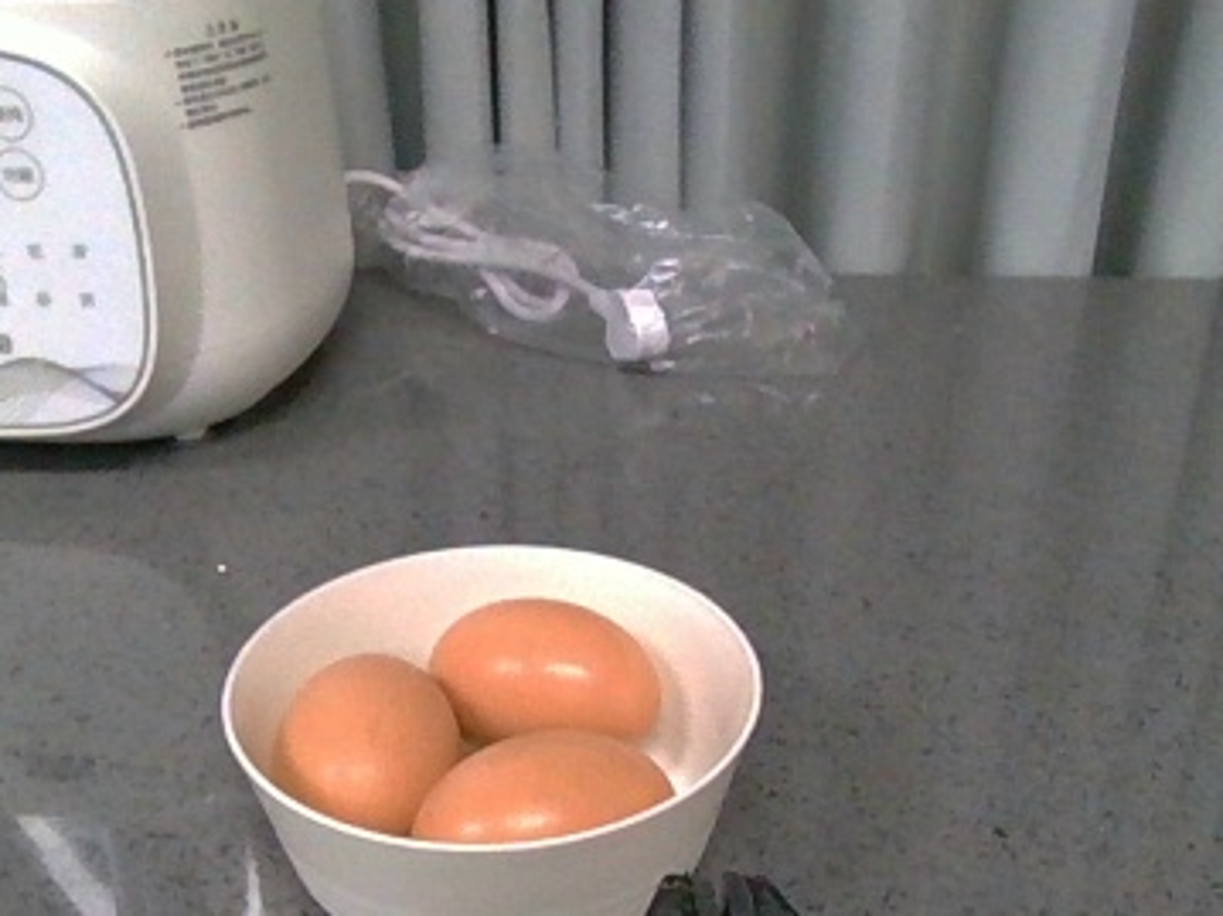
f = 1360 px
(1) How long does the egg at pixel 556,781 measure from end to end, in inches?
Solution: 2.0in
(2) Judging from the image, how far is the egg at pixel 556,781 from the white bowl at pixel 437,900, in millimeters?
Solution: 34mm
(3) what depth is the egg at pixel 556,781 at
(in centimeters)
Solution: 27.7cm
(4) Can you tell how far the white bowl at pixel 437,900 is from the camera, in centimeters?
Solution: 26.5cm
